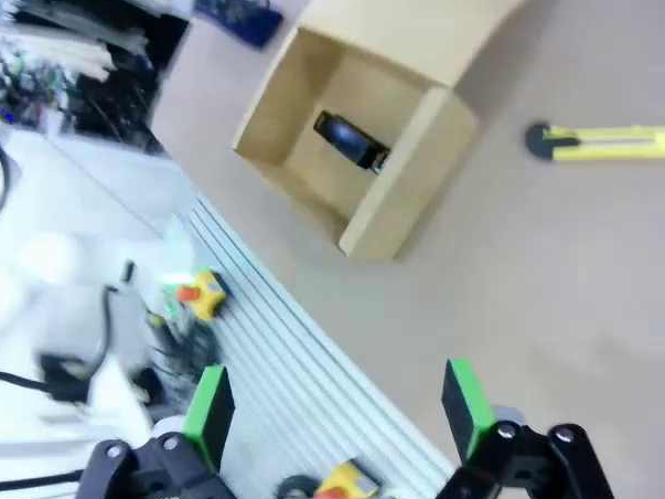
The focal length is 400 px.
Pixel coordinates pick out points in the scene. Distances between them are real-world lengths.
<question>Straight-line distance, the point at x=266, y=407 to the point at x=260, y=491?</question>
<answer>Approximately 21.2 cm.</answer>
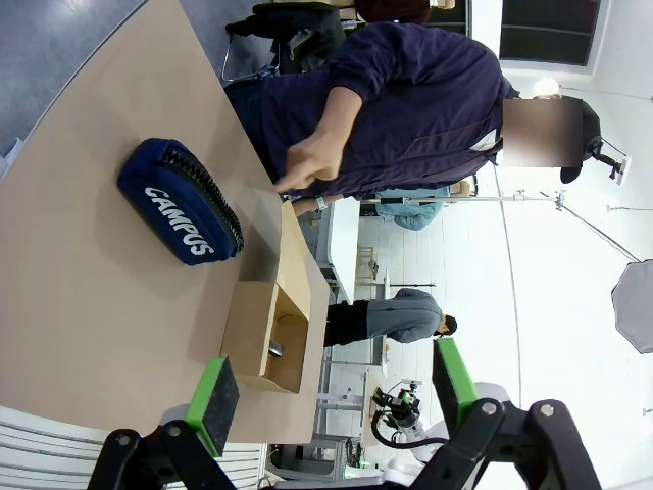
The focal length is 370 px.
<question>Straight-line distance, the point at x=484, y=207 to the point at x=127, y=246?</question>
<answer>Approximately 524.4 cm.</answer>
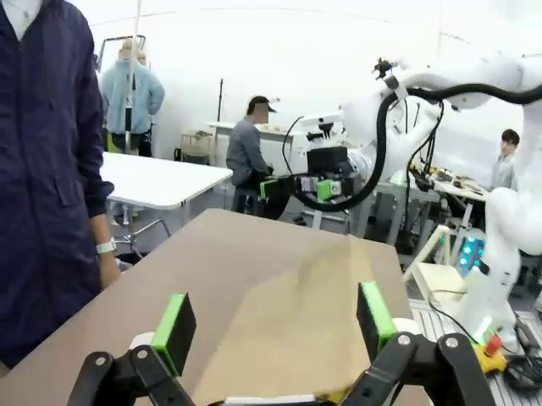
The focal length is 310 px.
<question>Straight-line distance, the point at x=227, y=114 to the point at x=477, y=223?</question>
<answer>Approximately 329.8 cm.</answer>
